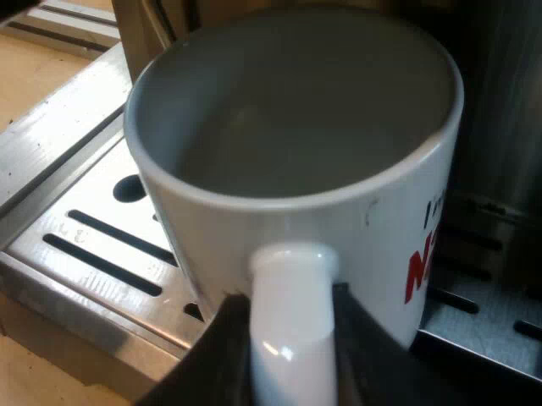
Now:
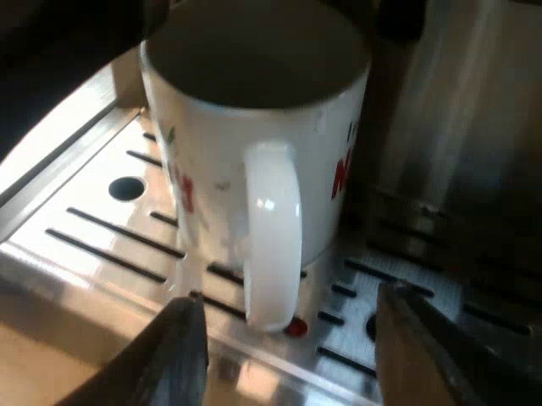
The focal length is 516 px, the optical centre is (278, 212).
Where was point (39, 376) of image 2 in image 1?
[47, 389]
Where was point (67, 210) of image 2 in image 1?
[70, 213]
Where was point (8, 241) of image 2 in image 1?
[7, 250]
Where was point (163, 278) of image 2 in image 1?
[158, 290]
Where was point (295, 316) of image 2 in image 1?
hidden
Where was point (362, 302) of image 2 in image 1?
hidden
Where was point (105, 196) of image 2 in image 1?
[108, 198]
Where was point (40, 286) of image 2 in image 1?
[33, 297]
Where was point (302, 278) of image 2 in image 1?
hidden
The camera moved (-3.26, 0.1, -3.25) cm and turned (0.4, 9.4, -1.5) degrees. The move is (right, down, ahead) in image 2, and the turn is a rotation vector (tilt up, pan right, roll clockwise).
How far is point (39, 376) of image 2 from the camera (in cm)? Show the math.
In image 1: (47, 389)
Lens distortion: small
Corrected for the turn = (47, 389) rotated by (-0.4, -9.4, 1.5) degrees = (-70, 402)
Parallax in x = -70 - 39 = -109 px
Pixels from centre = -70 - 278 = -348 px
Depth = (focal length * move right - pixels from centre * move ahead) / parallax = (516 * (-3.26) - (-348) * (-3.25)) / (-109) = (-1682.16 - 1131) / (-109) = -2813.16 / (-109) = 25.8 cm
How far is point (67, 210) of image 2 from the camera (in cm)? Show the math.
In image 1: (70, 213)
Lens distortion: small
Corrected for the turn = (70, 213) rotated by (-0.4, -9.4, 1.5) degrees = (-36, 210)
Parallax in x = -36 - 67 = -103 px
Pixels from centre = -36 - 278 = -314 px
Depth = (focal length * move right - pixels from centre * move ahead) / parallax = (516 * (-3.26) - (-314) * (-3.25)) / (-103) = (-1682.16 - 1020.5) / (-103) = -2702.66 / (-103) = 26.2 cm
